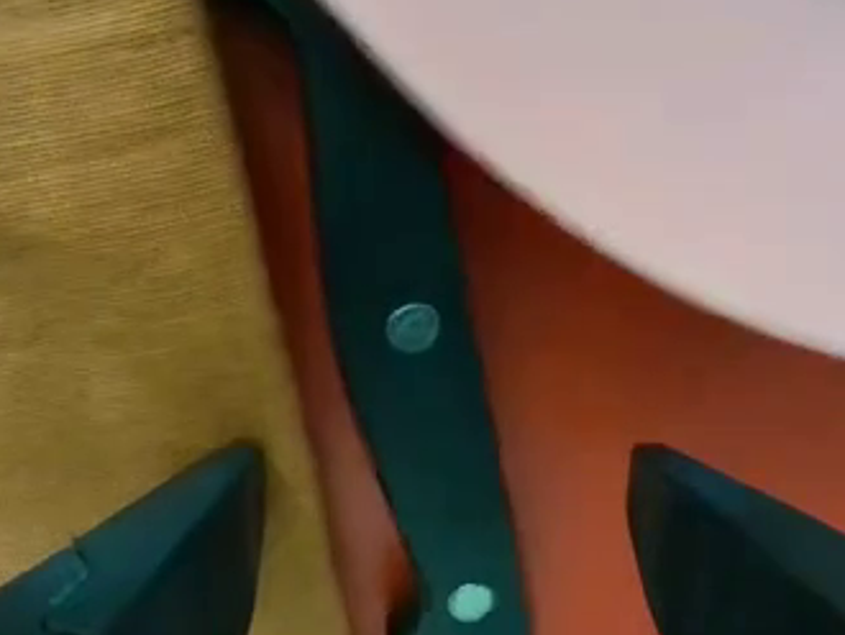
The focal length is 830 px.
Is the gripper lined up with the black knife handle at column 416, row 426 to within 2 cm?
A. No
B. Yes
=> B
